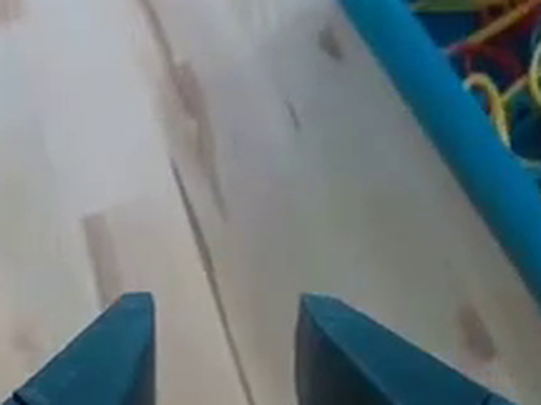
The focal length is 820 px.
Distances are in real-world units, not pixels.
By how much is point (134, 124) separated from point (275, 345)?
0.402 feet

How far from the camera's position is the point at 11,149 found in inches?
14.36

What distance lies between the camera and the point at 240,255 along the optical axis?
32.5 cm

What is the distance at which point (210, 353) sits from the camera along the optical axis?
0.305 meters

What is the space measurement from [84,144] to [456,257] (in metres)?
0.165

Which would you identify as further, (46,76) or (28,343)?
(46,76)

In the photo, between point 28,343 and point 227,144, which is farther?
point 227,144

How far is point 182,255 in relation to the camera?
32.7cm

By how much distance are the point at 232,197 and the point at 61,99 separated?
101 mm

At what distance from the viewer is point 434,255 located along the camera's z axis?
1.035ft

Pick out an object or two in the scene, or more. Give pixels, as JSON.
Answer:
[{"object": "bin", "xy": [466, 149]}]

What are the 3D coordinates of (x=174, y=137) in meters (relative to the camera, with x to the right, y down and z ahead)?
(-0.043, -0.029, 0.357)

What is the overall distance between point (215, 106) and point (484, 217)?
0.122 m

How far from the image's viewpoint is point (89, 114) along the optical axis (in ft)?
1.211

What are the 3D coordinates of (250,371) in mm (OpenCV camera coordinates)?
(-8, 61, 300)

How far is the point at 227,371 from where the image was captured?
0.988 feet

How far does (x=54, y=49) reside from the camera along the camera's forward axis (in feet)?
1.286
